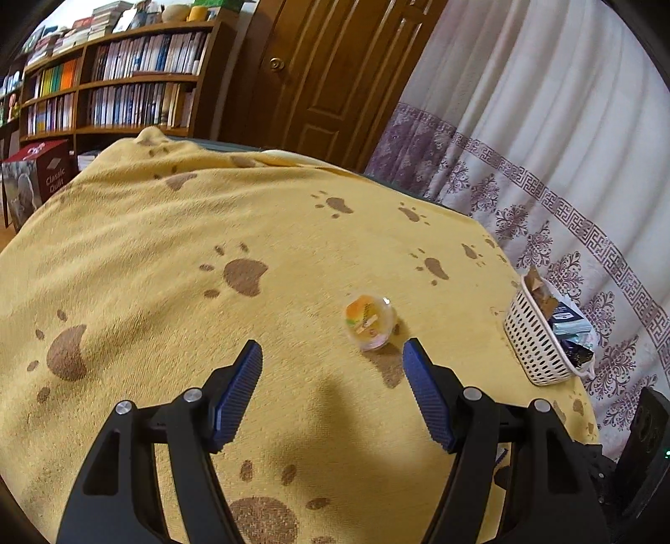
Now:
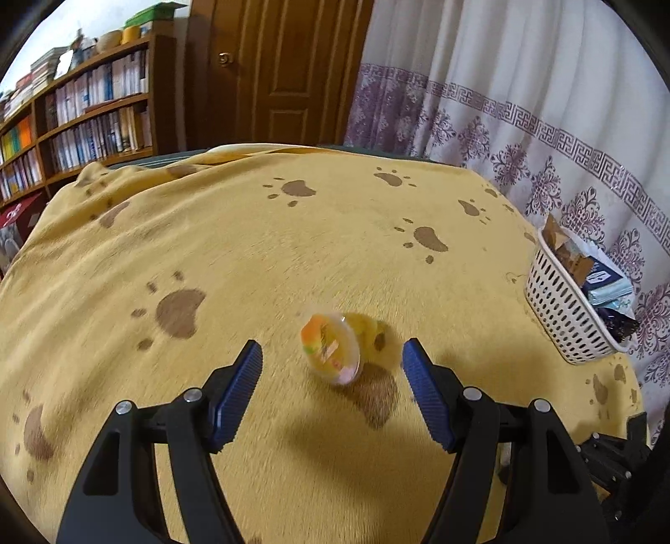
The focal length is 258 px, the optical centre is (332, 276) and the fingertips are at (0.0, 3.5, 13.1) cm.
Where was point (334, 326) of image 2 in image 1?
[376, 305]
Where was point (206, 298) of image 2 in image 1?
[268, 270]
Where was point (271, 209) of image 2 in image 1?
[318, 215]
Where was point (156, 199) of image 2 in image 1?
[222, 180]
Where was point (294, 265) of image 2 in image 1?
[335, 264]
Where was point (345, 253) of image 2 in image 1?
[372, 264]
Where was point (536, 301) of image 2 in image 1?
[511, 331]
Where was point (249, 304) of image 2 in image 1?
[302, 283]
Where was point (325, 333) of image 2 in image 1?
[368, 309]
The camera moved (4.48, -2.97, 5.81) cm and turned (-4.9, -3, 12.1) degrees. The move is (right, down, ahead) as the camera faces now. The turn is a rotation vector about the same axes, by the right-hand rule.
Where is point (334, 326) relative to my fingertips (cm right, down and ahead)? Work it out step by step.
Match in image 1: (376, 305)
Lens distortion: small
Without the rotation = (376, 305) rotated by (4.9, 3, -12.1) degrees = (393, 272)
Disparity in x = 393 - 334 = 59 px
Pixels from centre = 393 - 332 = 61 px
Depth = (focal length · move right - pixels from centre · move ahead) / disparity = (258 · 4.48 - 61 · 5.81) / 59 = (1155.84 - 354.41) / 59 = 801.43 / 59 = 13.6 cm
Right of the camera = (x - centre x) · depth / focal length = (334 - 332) · 13.6 / 258 = 0.1 cm
Down from the camera = (y - centre y) · depth / focal length = (326 - 276) · 13.6 / 258 = 2.6 cm
Offset = (right, down, depth) - fingertips = (0.1, 2.6, 13.6) - (0.0, 3.5, 13.1) = (0.1, -0.9, 0.5) cm
Between the fingers? maybe
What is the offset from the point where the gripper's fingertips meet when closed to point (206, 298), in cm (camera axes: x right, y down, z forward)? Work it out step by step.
Match in image 1: (268, 270)
Lens distortion: too large to triangulate
Depth by eye ≈ 17.4 cm
Right of the camera ≈ -9.3 cm
Down from the camera ≈ 1.6 cm
Offset = (right, down, depth) - fingertips = (-9.3, 1.6, 17.4) - (0.0, 3.5, 13.1) = (-9.3, -1.9, 4.3) cm
Between the fingers? no
